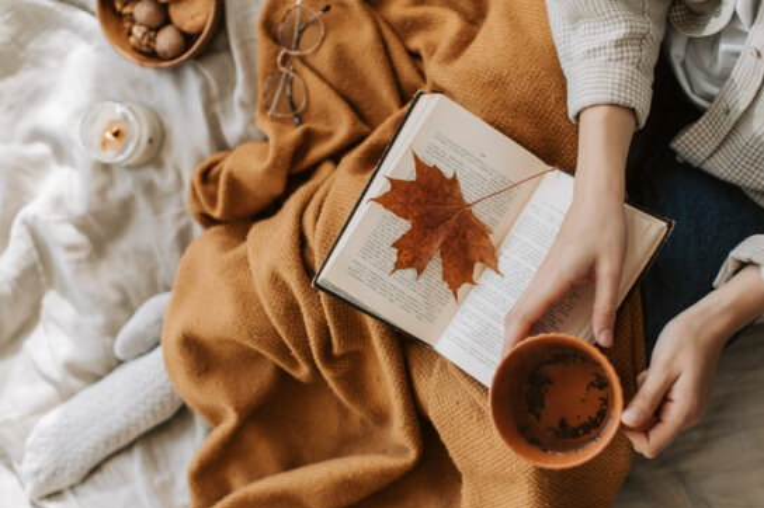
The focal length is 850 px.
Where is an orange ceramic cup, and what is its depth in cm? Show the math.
Pixel: (556, 400)
Edge pixels: (521, 341), (589, 459)
Apparent size = sqrt((589 - 521)^2 + (459 - 341)^2) = 136 px
Real size ≈ 9.2 cm
Distance = focal length * real size / apparent size = 850 * 9.2 / 136 = 57.5 cm
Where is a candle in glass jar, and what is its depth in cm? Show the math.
Pixel: (120, 134)
Edge pixels: (79, 127), (160, 139)
Apparent size = sqrt((160 - 79)^2 + (139 - 127)^2) = 82 px
Real size ≈ 8.1 cm
Distance = focal length * real size / apparent size = 850 * 8.1 / 82 = 84.0 cm
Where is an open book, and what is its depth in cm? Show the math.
Pixel: (510, 237)
Edge pixels: (341, 235), (656, 249)
Apparent size = sqrt((656 - 341)^2 + (249 - 235)^2) = 315 px
Real size ≈ 24.7 cm
Distance = focal length * real size / apparent size = 850 * 24.7 / 315 = 66.7 cm
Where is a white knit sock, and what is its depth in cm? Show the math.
Pixel: (97, 424)
Edge pixels: (23, 482), (166, 372)
Apparent size = sqrt((166 - 23)^2 + (482 - 372)^2) = 180 px
Real size ≈ 17.2 cm
Distance = focal length * real size / apparent size = 850 * 17.2 / 180 = 81.2 cm
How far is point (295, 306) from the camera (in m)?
0.723
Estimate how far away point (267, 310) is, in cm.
72.3
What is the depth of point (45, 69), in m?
0.893
